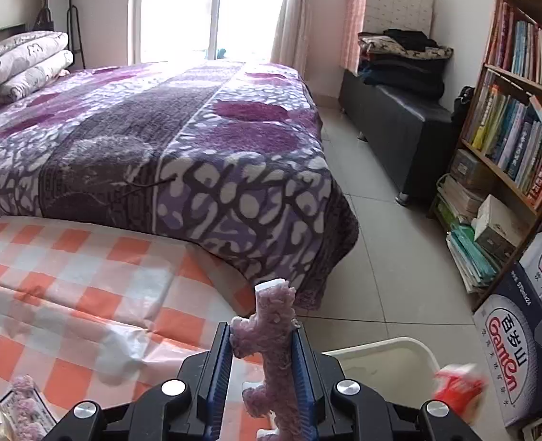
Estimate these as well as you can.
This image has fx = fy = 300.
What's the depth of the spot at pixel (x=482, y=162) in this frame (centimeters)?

About 80.0 cm

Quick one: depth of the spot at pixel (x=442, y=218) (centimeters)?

About 98.9 cm

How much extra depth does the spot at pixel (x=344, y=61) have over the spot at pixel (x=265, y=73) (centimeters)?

About 68.4 cm

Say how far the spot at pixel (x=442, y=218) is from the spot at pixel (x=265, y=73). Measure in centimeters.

About 96.9 cm

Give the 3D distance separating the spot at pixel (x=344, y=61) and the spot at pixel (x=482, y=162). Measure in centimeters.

About 150.0 cm

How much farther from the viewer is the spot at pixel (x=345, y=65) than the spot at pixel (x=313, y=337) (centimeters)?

About 130.1 cm

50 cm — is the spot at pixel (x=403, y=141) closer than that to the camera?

No

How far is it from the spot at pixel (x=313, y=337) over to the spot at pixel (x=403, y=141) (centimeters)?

About 86.8 cm

